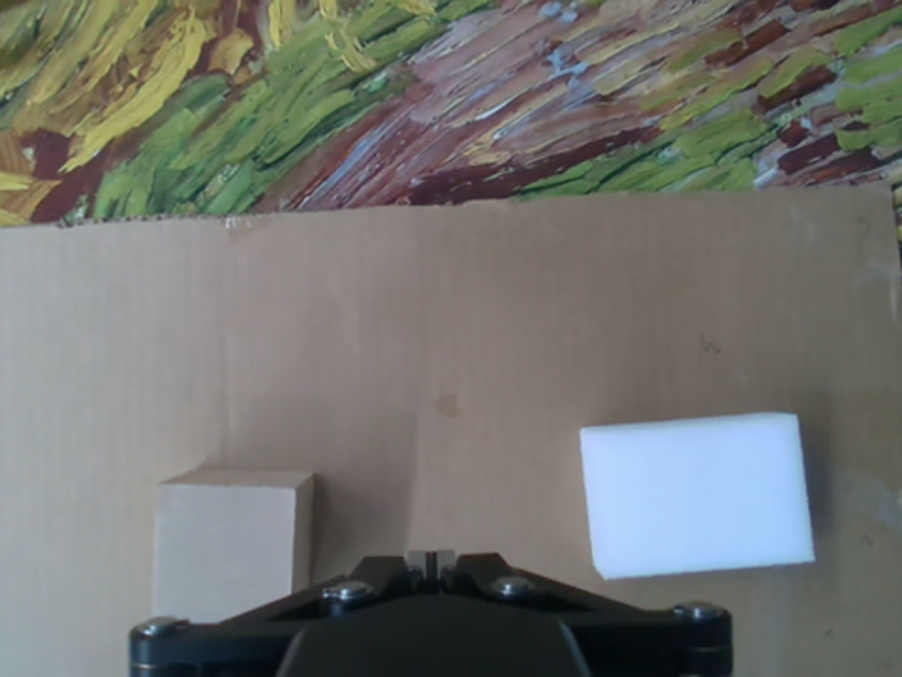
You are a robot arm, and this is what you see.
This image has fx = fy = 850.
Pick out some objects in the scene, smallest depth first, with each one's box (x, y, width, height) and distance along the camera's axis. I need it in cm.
1. white foam block: [154, 468, 158, 154]; 36.5 cm
2. white foam block: [581, 414, 233, 165]; 39.7 cm

